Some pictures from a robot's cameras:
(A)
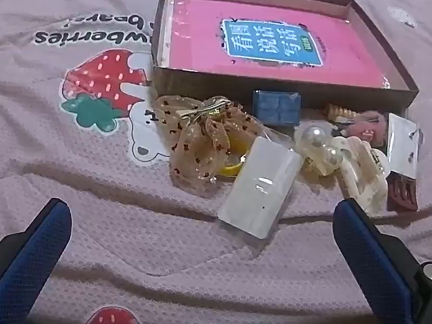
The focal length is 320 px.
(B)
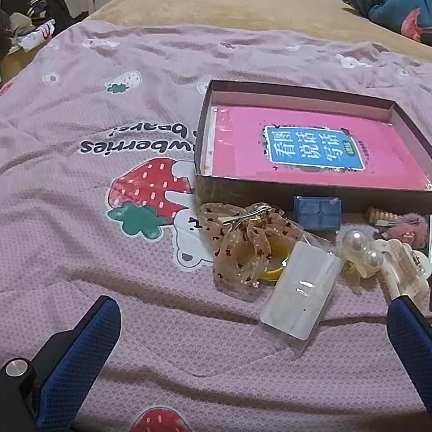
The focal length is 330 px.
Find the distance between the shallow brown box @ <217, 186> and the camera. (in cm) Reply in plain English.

About 30.3 centimetres from the camera.

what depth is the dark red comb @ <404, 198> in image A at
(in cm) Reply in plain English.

The depth is 24.5 centimetres.

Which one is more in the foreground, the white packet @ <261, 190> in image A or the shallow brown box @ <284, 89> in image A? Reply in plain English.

The white packet is closer to the camera.

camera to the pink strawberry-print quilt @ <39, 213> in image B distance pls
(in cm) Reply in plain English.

The depth is 28.3 centimetres.

